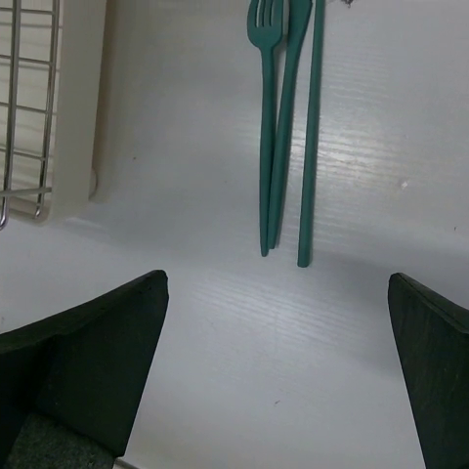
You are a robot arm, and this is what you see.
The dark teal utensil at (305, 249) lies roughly 4.0 inches from the fingertips.
